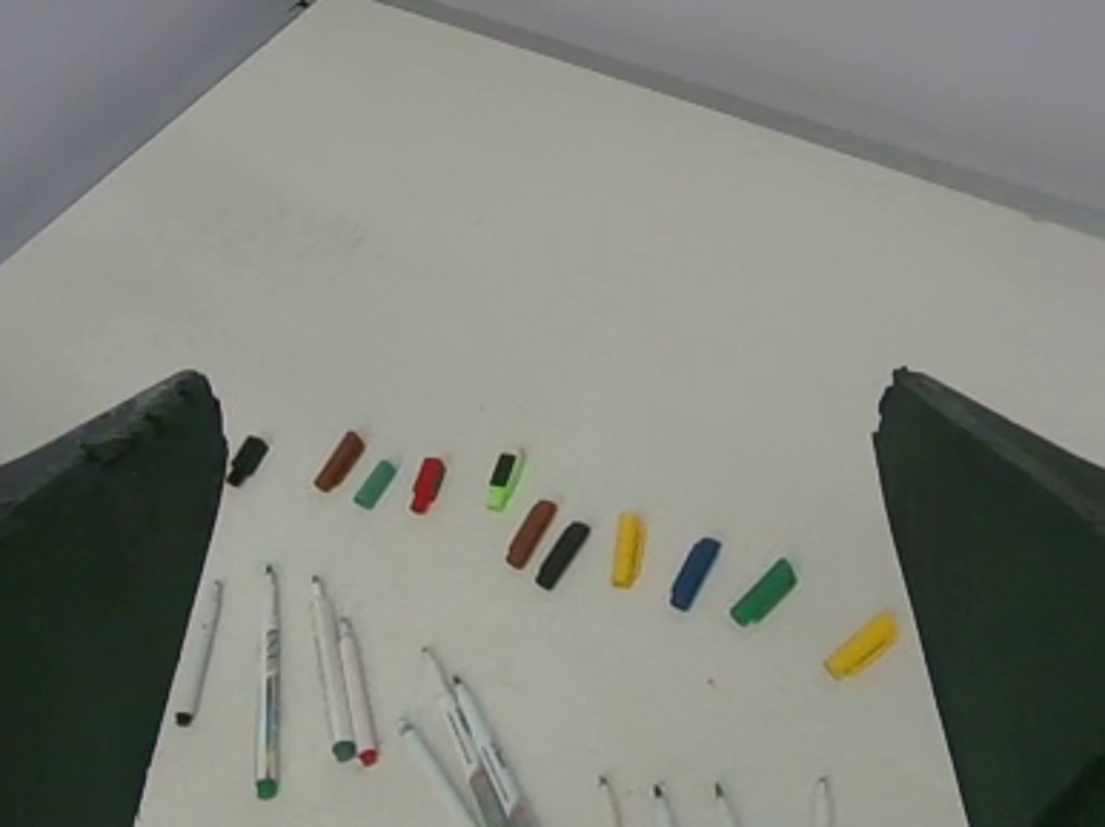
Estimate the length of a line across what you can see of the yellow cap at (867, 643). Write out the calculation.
Physical size ≈ 4.3 cm
Opposite edges: (830, 674), (895, 621)
Apparent size = √((895 − 830)² + (674 − 621)²) = 84 px
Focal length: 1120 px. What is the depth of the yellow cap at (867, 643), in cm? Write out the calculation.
Depth = focal length × physical size / apparent size = 1120 × 4.3 / 84 = 57.3 cm
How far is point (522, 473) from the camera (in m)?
0.680
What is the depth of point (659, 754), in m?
0.554
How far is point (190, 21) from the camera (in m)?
1.074
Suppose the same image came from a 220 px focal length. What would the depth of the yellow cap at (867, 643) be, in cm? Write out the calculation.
Depth = focal length × physical size / apparent size = 220 × 4.3 / 84 = 11.3 cm
